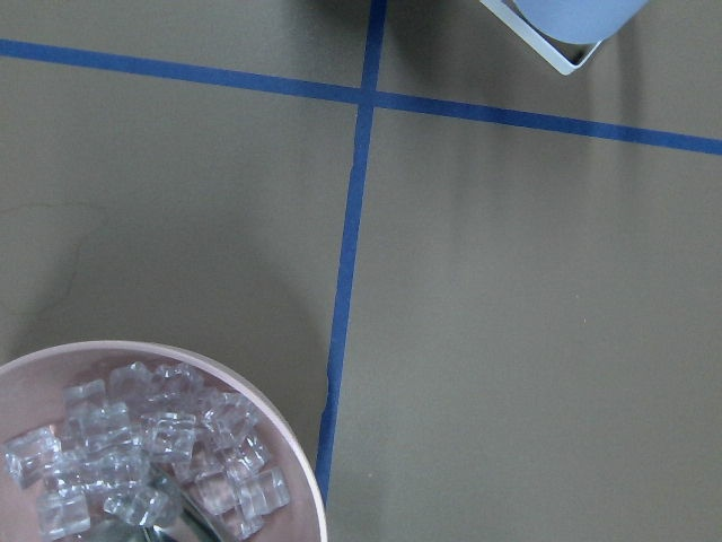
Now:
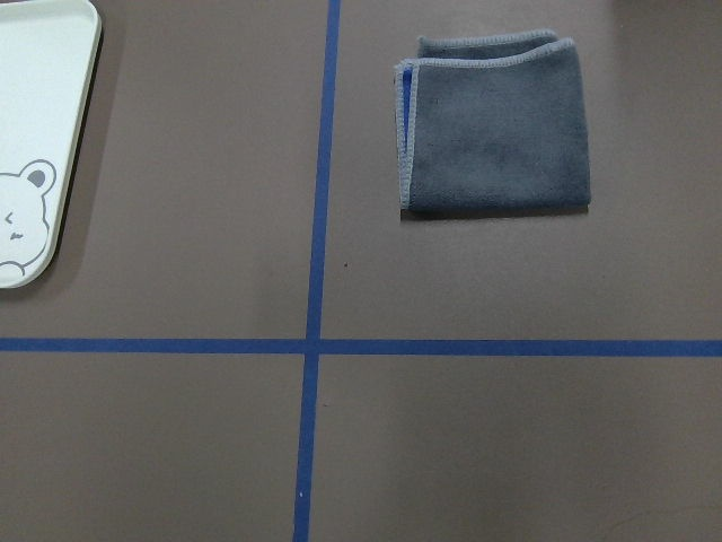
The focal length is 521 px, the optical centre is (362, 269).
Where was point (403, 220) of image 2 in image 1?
out of view
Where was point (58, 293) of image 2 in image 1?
out of view
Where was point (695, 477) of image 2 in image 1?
[81, 176]
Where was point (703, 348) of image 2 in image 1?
[115, 60]
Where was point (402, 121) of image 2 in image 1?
out of view
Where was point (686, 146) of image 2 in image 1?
out of view
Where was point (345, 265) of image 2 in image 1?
out of view
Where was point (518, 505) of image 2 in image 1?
out of view
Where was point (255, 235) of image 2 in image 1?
out of view
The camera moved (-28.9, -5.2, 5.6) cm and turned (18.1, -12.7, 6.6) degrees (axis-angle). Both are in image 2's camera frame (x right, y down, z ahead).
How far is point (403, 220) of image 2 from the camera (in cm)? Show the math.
Same point in image 1: out of view, so can't triangulate
Estimated depth ≈ 36.7 cm
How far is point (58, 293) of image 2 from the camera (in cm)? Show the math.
Same point in image 1: out of view, so can't triangulate
Estimated depth ≈ 39.6 cm
